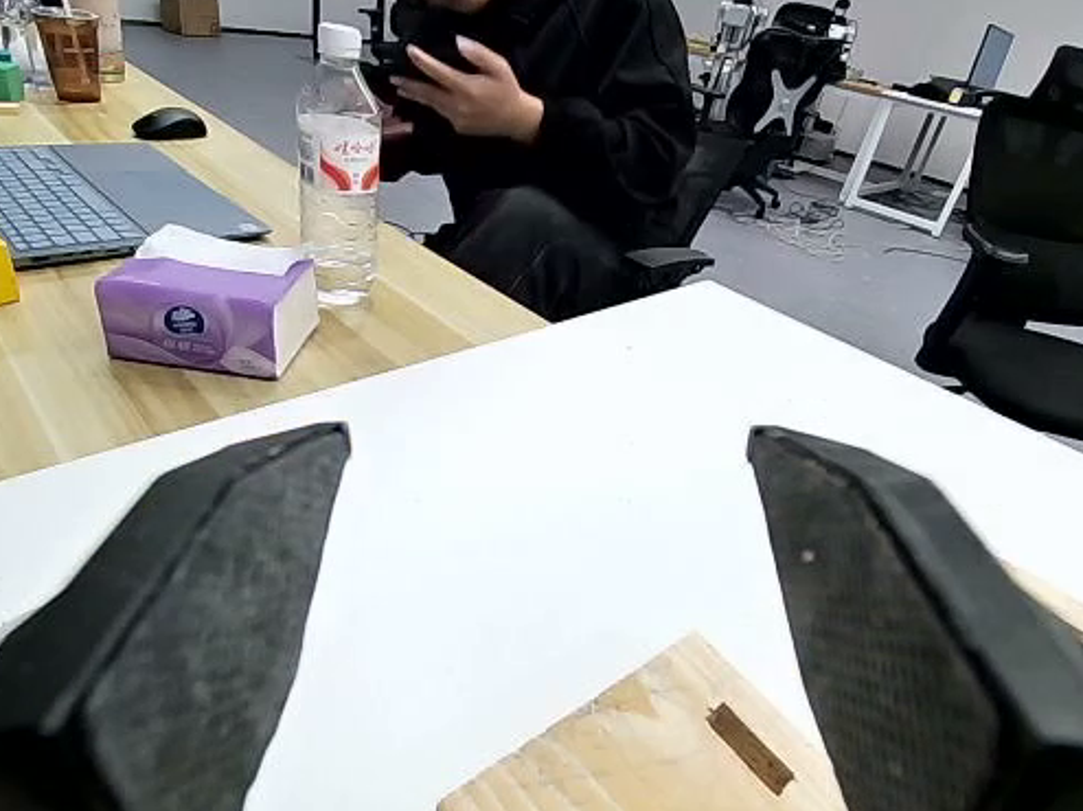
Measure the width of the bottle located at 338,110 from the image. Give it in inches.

roughly 2.4 in

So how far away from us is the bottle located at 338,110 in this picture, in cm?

roughly 52.1 cm

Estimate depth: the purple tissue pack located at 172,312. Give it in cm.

roughly 45.3 cm

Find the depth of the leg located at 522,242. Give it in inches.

roughly 34.6 in

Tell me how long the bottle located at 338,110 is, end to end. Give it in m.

roughly 0.222 m

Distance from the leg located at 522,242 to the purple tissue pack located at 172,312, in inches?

roughly 19.9 in

